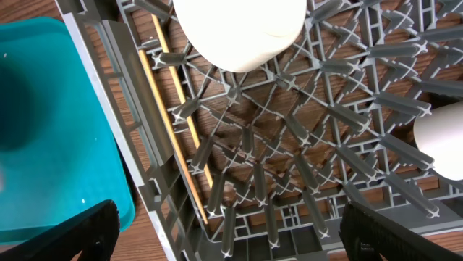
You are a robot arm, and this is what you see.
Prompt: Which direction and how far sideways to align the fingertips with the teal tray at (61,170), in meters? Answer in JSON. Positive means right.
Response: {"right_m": -0.25}

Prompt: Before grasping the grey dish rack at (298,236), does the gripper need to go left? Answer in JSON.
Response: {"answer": false}

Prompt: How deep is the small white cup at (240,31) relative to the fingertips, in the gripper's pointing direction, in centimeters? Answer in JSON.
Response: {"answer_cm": 11}

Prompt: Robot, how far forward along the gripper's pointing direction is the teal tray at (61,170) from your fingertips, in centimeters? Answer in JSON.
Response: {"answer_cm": 22}

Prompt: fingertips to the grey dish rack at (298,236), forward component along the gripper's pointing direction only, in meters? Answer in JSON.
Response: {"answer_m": 0.16}

